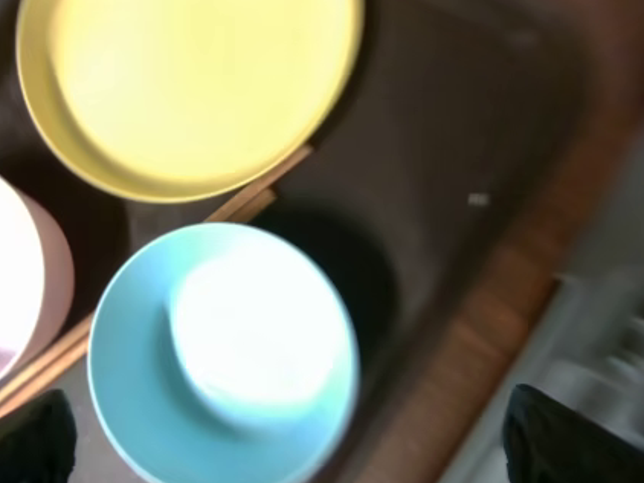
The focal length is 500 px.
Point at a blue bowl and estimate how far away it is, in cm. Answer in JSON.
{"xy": [220, 466], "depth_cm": 23.3}
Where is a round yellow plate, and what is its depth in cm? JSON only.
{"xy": [183, 69], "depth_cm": 27.9}
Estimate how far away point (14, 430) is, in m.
0.077
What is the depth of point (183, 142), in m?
0.275
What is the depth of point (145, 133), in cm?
27.9
